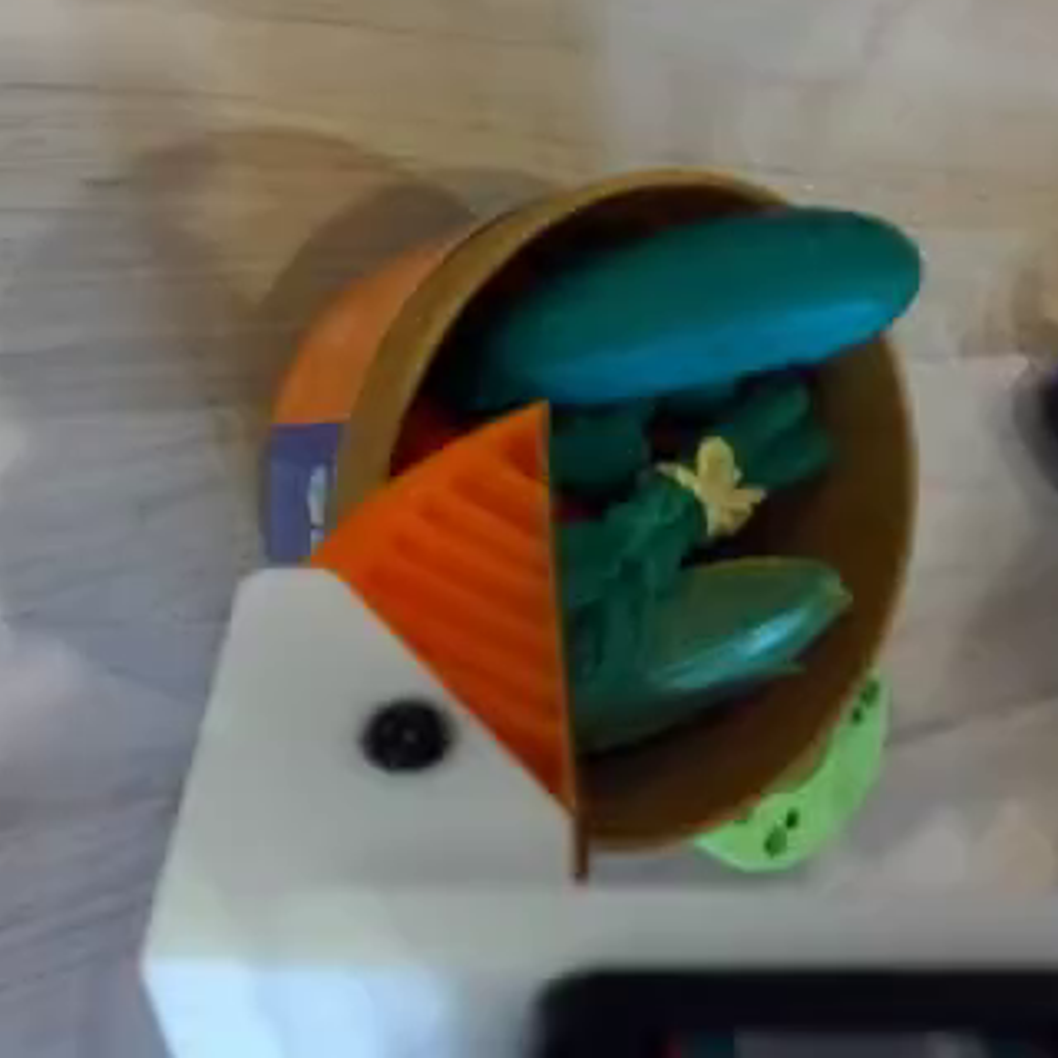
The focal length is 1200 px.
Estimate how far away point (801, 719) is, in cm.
28.6
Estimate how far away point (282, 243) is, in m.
0.303
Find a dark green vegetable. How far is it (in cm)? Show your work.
Position in the image: (699, 305)
Edges: (480, 360), (916, 251)
Size in the image = √((916 - 480)² + (360 - 251)²) = 449 px
Actual size ≈ 9.3 cm
Distance = focal length × actual size / size in the image = 1200 × 9.3 / 449 = 24.9 cm
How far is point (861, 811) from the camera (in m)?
0.415
